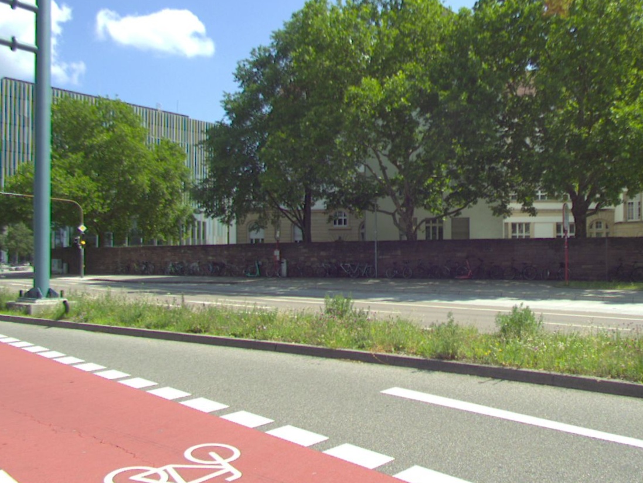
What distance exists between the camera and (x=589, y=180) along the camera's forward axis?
2962 cm

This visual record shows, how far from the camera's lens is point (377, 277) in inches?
1380

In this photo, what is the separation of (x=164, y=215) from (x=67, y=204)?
32.4 feet

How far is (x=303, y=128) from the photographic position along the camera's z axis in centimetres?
3167

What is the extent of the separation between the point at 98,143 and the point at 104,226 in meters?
7.75

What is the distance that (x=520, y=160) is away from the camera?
102 ft

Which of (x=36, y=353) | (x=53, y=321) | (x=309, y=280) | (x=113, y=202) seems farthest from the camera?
(x=113, y=202)

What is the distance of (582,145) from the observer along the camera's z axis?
2508 cm

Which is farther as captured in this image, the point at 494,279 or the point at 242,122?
the point at 242,122

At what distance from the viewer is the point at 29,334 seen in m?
11.2

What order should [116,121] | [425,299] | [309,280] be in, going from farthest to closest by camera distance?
[116,121] → [309,280] → [425,299]

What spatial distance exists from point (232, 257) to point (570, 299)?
90.0 feet

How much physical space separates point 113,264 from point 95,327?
4329 cm

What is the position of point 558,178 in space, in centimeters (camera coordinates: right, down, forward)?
(1012, -261, 2395)

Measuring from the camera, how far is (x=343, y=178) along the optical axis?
29760mm

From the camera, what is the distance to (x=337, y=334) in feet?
26.4

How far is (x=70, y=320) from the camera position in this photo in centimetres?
1168

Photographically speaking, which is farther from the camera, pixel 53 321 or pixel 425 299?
pixel 425 299

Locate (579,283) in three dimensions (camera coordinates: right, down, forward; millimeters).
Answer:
(11515, 1837, 24950)

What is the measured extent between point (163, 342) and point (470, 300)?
1413 centimetres

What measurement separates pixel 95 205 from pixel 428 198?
2773 cm

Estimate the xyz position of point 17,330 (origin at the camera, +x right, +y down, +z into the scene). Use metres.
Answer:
(-5.75, 1.65, 12.04)

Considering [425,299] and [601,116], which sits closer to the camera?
[425,299]
